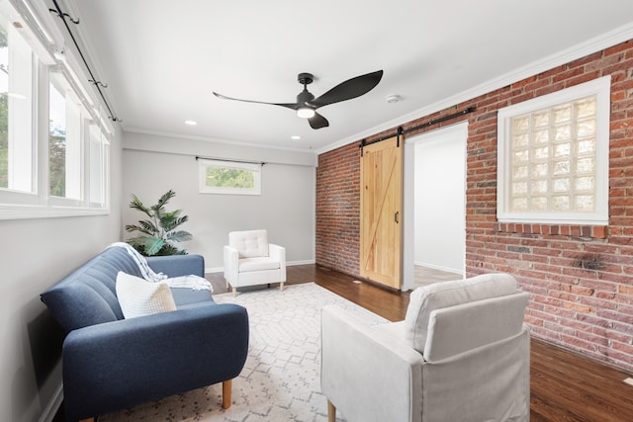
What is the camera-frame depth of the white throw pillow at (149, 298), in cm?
154.0
